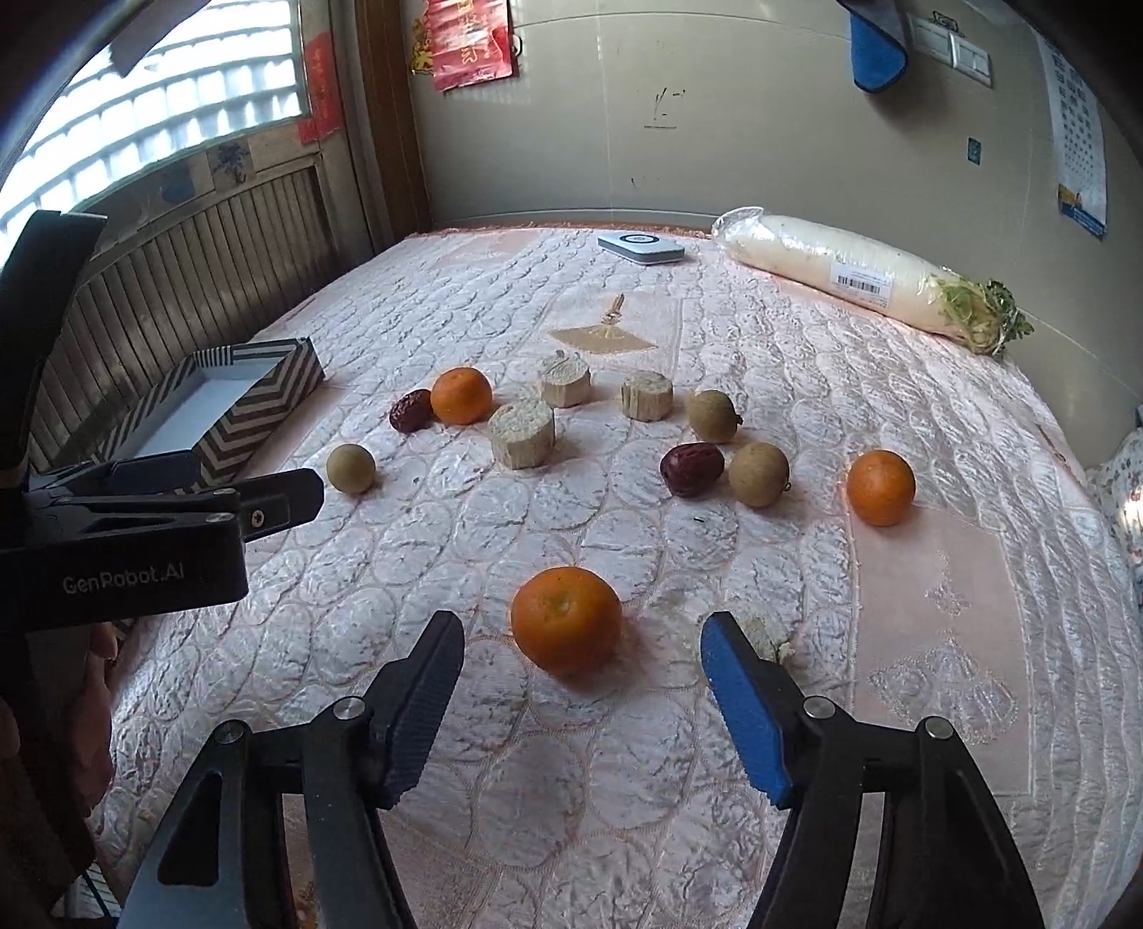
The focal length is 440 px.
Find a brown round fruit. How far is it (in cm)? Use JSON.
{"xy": [351, 469], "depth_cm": 18.8}
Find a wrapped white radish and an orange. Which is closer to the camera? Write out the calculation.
Wrapped white radish: pixel (858, 279), depth ≈ 29.8 cm
Orange: pixel (566, 620), depth ≈ 12.3 cm
Comparison: 12.3 < 29.8
Closer: orange
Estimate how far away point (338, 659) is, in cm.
14.1
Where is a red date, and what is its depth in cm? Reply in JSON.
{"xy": [411, 409], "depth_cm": 22.1}
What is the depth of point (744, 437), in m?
0.21
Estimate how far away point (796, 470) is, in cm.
19.1
